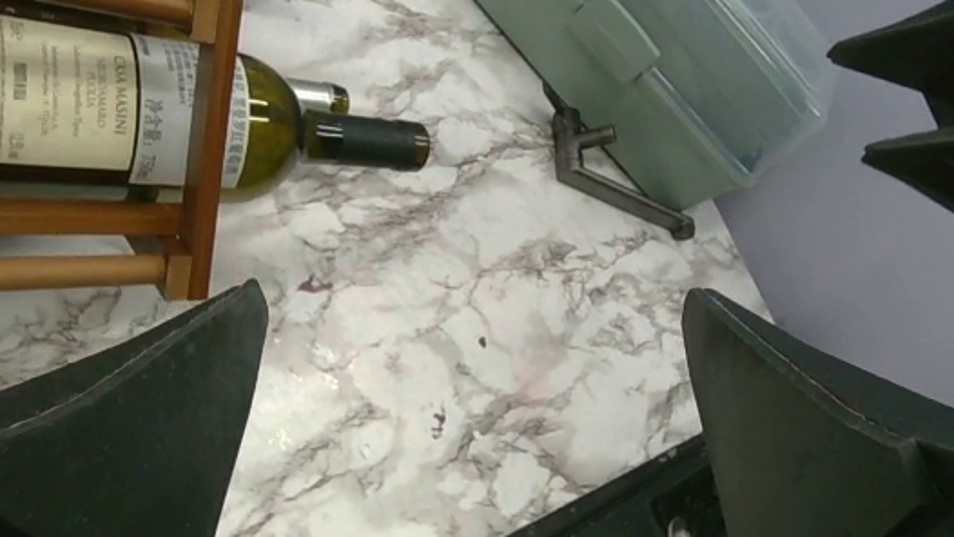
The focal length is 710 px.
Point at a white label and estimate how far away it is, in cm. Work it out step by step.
Location: (13, 89)
Edge pixels: (22, 163), (30, 20)
Size in pixels = √((30 - 22)² + (163 - 20)²) = 143 px
Real size ≈ 5.5 cm
Depth = focal length · real size / size in pixels = 710 · 5.5 / 143 = 27.3 cm
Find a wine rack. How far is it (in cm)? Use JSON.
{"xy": [169, 234], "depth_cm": 29.5}
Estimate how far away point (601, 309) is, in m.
0.690
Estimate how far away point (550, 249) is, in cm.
68.5
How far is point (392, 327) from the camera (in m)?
0.534
